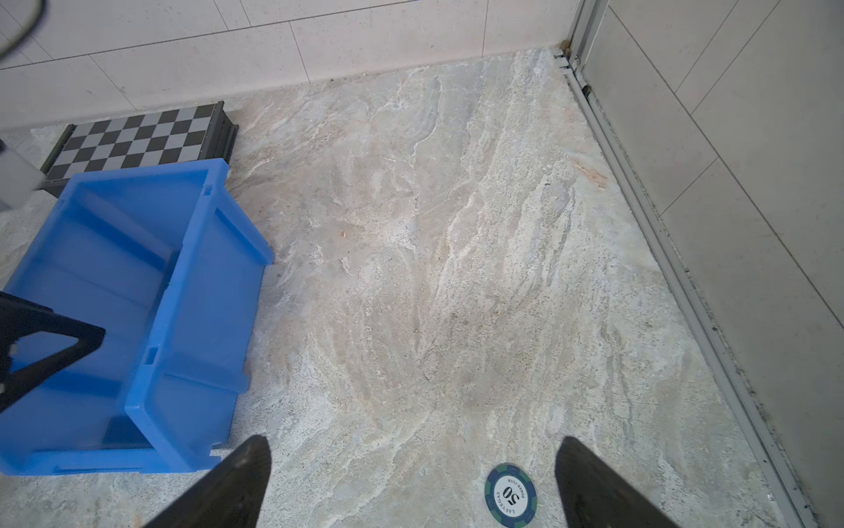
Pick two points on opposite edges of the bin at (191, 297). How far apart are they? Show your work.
Actual size ≈ 25.0 cm
Edge pixels: (136, 167), (136, 471)
Apparent size = 471 − 167 = 304 px
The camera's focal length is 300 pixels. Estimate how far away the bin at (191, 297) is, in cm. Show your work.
Distance = focal length × actual size ÷ apparent size = 300 × 25.0 ÷ 304 = 24.7 cm
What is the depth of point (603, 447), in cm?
24.4
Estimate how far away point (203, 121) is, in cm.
43.3
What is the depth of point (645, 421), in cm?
24.9
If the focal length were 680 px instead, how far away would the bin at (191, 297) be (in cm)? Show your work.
Distance = focal length × actual size ÷ apparent size = 680 × 25.0 ÷ 304 = 55.9 cm
